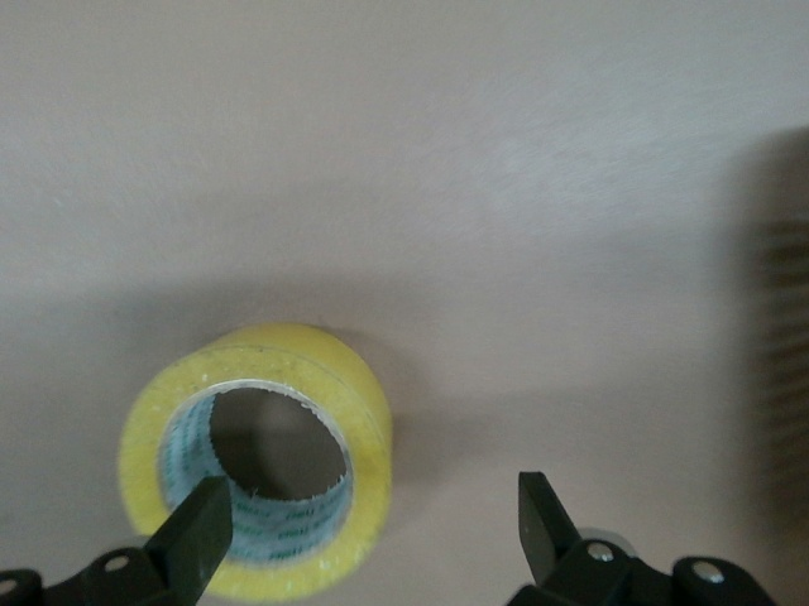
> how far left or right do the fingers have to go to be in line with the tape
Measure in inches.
Left by 1.4 in
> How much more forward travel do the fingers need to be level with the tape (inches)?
About 1.1 in
